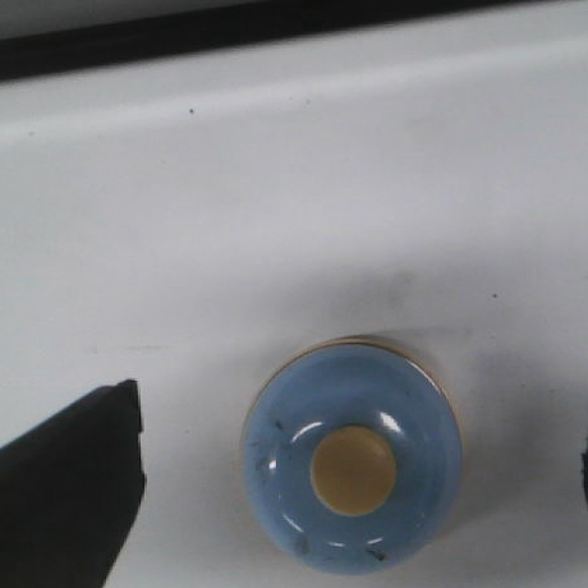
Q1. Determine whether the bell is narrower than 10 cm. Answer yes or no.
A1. yes

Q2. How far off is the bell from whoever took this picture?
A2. 15.2 cm

